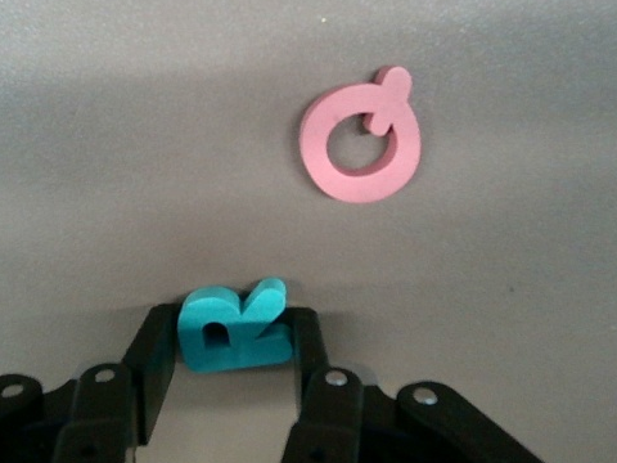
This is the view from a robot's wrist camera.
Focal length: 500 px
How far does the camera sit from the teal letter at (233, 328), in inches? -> about 5.7 inches
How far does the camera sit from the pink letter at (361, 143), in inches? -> about 5.6 inches
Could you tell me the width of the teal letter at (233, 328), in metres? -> about 0.029 metres
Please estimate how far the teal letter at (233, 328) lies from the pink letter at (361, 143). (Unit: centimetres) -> about 6.6 centimetres
